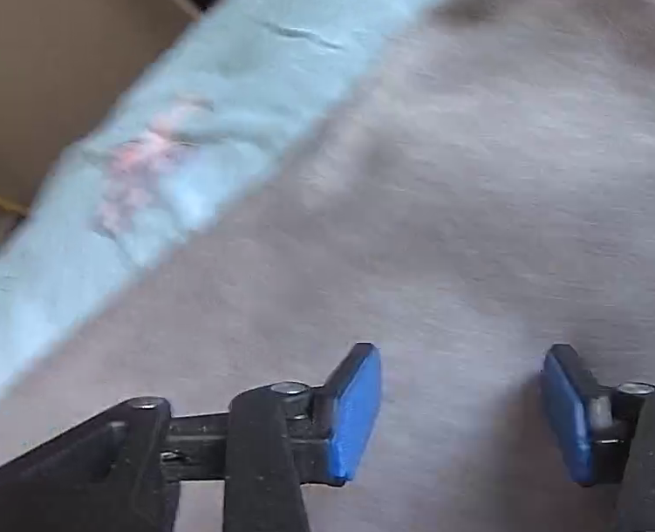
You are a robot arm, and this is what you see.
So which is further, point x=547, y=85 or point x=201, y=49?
point x=201, y=49
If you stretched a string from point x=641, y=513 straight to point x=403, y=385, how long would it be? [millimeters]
123 mm
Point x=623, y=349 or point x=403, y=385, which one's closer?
point x=623, y=349
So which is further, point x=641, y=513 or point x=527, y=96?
point x=527, y=96
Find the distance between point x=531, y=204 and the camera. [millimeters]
182 mm
